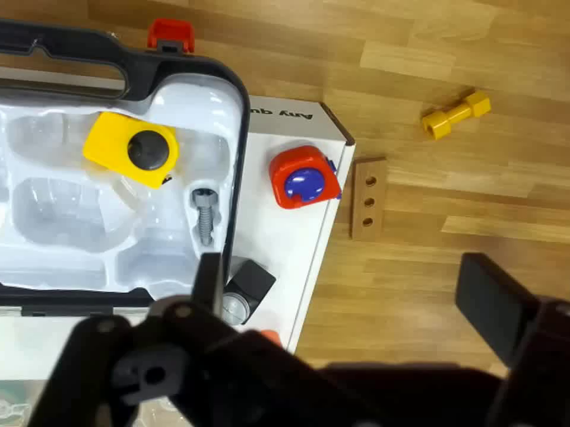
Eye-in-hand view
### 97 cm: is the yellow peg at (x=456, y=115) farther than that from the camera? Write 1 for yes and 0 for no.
0

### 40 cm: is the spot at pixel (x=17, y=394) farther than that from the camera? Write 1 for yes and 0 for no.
1

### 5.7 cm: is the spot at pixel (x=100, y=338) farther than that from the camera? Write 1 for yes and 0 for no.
1

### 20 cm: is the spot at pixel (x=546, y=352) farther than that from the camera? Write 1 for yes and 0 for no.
0

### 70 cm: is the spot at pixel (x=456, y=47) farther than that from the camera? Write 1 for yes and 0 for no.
0

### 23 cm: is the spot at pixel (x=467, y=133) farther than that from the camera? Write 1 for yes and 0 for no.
1

